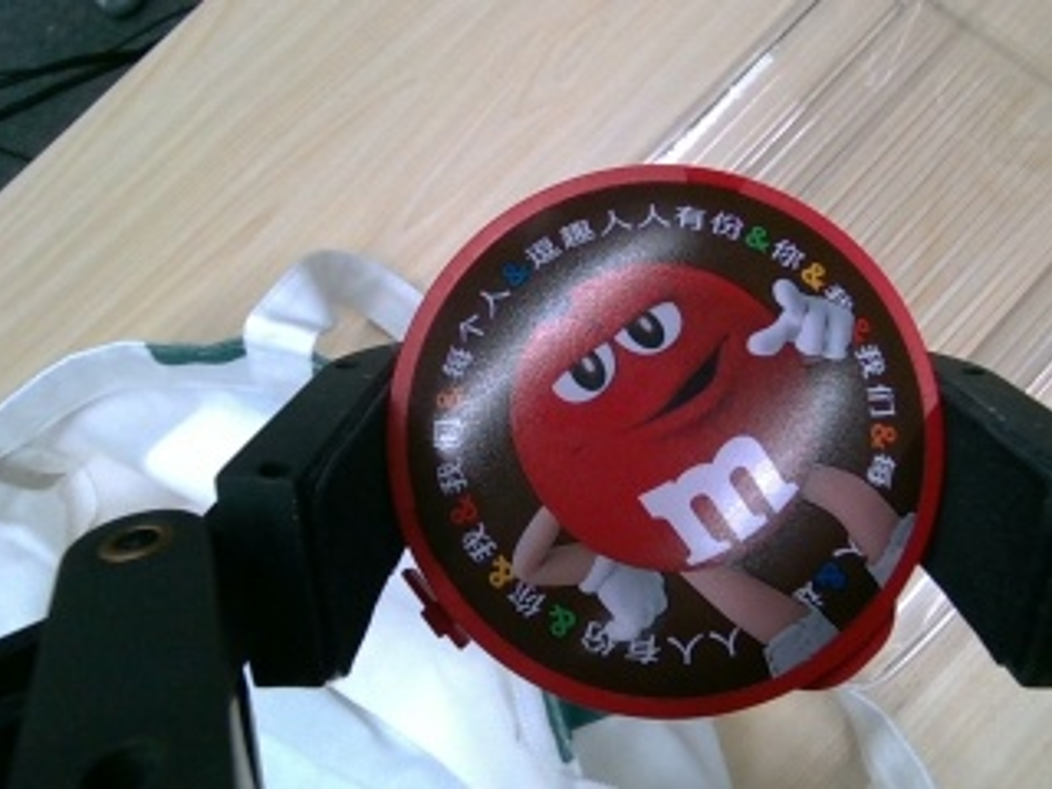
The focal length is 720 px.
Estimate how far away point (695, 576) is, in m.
0.09
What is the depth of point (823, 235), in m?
0.09
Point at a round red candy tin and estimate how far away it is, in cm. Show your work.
Pixel: (665, 435)
Edges: (389, 440), (938, 440)
Apparent size = 938 − 389 = 549 px
Actual size ≈ 6.7 cm
Depth = focal length × actual size / apparent size = 720 × 6.7 / 549 = 8.8 cm
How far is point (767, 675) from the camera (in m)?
0.08
